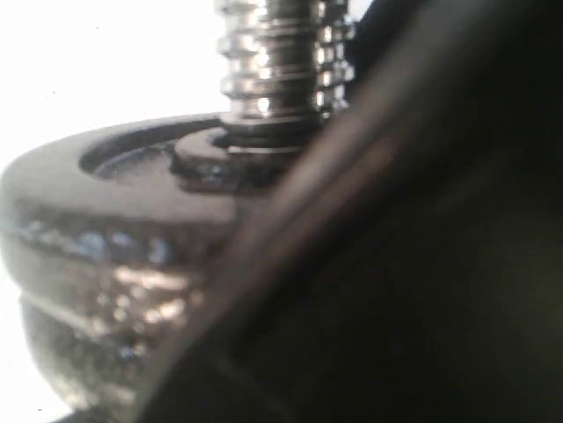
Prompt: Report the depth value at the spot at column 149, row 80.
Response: 212 millimetres

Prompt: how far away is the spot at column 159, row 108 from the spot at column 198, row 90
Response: 21 millimetres

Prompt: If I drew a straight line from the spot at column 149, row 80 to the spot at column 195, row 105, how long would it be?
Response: 25 millimetres

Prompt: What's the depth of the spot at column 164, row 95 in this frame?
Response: 211 millimetres

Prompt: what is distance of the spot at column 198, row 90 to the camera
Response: 213 millimetres

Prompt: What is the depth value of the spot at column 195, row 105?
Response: 211 millimetres

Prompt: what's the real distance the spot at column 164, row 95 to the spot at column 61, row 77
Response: 50 millimetres

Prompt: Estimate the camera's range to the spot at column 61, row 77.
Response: 210 millimetres

